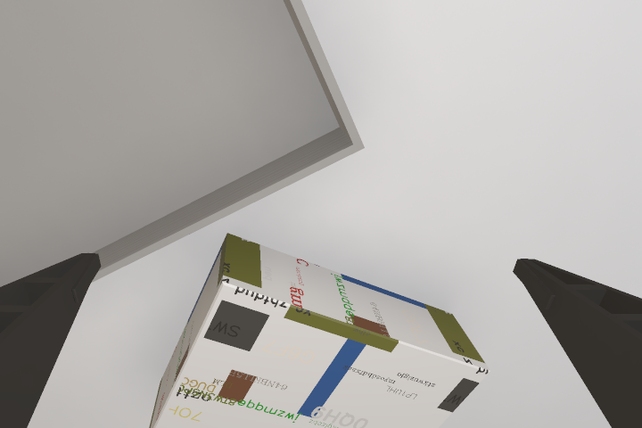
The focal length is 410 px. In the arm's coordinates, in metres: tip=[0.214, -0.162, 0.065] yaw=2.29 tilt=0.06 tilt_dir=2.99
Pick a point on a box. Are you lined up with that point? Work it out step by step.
Box: pixel (310, 351)
Going straight down, the gripper lands at: (281, 153)
Gap right in the picture ≈ 0.012 m
Gap up in the picture ≈ -0.079 m
Picture right, in the arm's axes = (cos(yaw), sin(yaw)) = (cos(2.29), sin(2.29)) = (-0.659, 0.752)
Picture up, in the arm's axes = (-sin(yaw), cos(yaw)) = (-0.752, -0.659)
Move = gap right × picture right + gap up × picture up = 0.012 × (-0.659, 0.752) + (-0.079) × (-0.752, -0.659) = (0.052, 0.061) m
Goal = tip + move = (0.214, -0.162) + (0.052, 0.061) = (0.266, -0.101) m
Distance to move = √(0.052² + 0.061²) = 0.080 m
Lined up (within 0.02 m)? 0.080 ≥ 0.02, so no
